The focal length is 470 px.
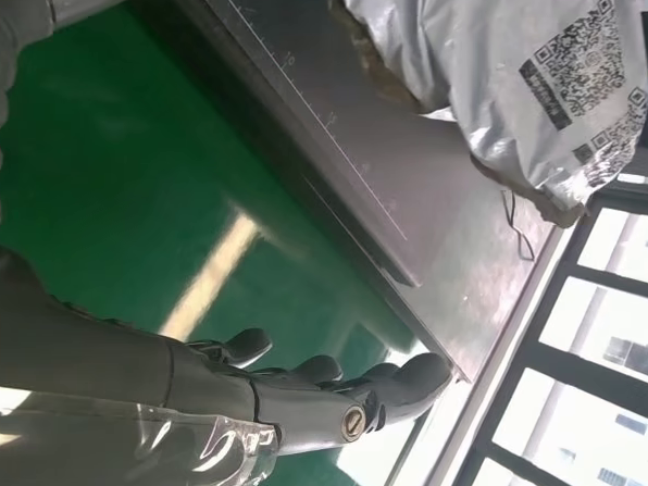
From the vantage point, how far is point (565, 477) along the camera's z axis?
106.43 inches

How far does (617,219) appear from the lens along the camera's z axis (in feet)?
11.32

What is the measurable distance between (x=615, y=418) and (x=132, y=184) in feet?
10.65

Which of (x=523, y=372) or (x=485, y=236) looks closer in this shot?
(x=485, y=236)

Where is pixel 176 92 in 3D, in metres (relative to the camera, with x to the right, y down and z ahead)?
(-0.101, -0.102, 0.319)

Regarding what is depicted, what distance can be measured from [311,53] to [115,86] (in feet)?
0.41

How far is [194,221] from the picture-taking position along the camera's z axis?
0.35m

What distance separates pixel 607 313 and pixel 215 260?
342.5cm

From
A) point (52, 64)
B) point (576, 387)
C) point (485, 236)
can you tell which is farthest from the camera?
point (576, 387)

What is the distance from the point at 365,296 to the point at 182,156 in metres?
0.27

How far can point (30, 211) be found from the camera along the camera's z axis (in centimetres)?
27.3

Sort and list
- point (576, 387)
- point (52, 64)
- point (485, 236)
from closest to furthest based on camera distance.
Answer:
point (52, 64), point (485, 236), point (576, 387)

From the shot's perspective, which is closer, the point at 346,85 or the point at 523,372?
the point at 346,85

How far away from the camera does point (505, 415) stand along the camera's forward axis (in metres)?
3.04

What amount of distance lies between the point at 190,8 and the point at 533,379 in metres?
3.35

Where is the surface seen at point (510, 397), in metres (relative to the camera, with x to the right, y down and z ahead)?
(1.235, 1.024, 3.082)

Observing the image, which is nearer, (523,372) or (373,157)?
(373,157)

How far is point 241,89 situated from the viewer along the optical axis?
0.27 m

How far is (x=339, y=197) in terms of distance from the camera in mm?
337

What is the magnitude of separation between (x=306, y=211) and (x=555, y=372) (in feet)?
10.20

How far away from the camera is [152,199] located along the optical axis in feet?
1.07

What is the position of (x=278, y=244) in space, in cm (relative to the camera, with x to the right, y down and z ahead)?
(-4.0, 0.1, 41.6)

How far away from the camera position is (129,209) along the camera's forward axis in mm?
315
